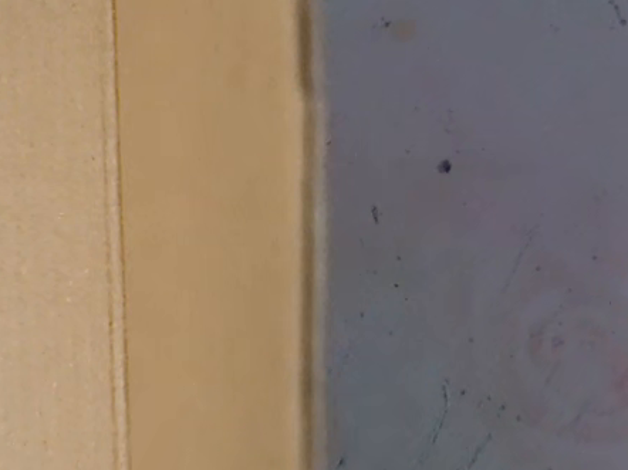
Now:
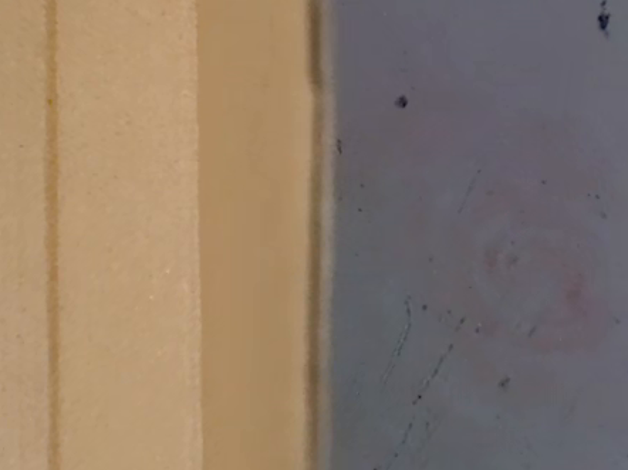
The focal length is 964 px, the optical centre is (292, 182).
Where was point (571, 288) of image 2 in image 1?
[620, 374]
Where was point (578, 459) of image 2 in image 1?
out of view
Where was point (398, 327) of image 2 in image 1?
[433, 413]
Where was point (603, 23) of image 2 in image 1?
out of view
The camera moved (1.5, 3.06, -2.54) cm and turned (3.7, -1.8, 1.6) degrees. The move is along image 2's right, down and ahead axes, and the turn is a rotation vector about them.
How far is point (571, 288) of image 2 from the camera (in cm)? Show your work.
Same point in image 1: (620, 374)
Lens distortion: small, but non-square pixels can throw off triangulation
Estimated depth ≈ 25.7 cm
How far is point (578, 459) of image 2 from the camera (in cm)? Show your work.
Same point in image 1: out of view, so can't triangulate
Estimated depth ≈ 25.3 cm
